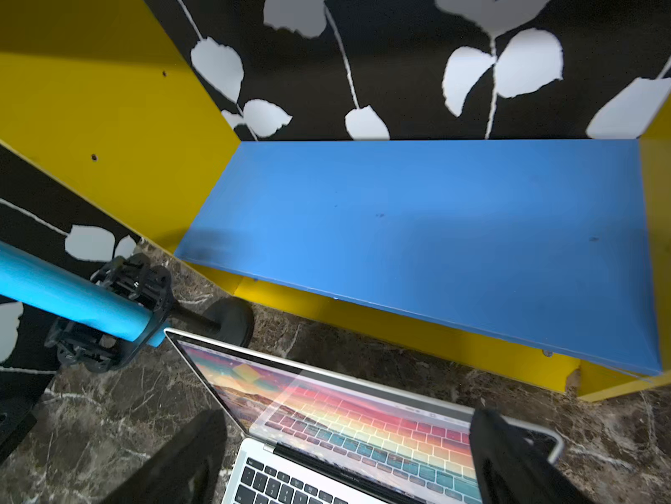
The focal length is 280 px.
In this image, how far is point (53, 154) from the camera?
26.8cm

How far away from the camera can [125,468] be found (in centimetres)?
41.6

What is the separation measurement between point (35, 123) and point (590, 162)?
50.4 centimetres

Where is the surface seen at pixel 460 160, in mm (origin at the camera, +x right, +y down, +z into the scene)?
(139, -94, 310)

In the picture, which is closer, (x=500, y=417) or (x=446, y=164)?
(x=500, y=417)

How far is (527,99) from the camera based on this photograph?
378mm

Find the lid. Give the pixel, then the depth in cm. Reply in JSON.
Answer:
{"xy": [271, 379], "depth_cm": 23.2}

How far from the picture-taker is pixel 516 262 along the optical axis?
9.50 inches

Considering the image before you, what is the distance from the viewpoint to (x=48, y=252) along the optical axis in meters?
0.55

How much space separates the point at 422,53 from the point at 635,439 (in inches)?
18.16

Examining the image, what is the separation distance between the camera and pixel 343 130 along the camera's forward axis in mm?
510

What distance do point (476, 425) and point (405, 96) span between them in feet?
1.43

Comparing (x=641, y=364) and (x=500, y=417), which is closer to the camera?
(x=500, y=417)

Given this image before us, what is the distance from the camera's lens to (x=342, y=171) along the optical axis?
35.9 centimetres

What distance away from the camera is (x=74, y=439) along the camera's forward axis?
1.535 ft

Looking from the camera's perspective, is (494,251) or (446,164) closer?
(494,251)

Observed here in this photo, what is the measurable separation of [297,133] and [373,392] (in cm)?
48.0

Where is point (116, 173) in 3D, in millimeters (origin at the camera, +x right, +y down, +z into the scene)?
(-235, -78, 312)
